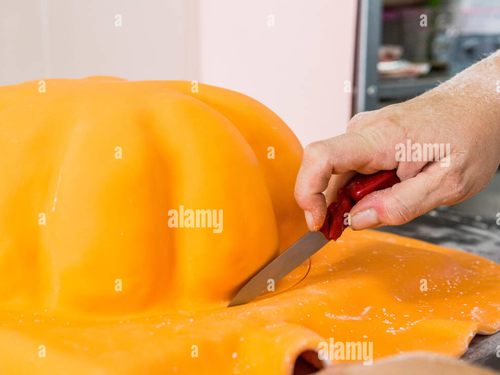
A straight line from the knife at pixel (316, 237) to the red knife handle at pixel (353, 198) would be 3 centimetres long.
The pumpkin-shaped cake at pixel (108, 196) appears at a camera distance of 54 centimetres.
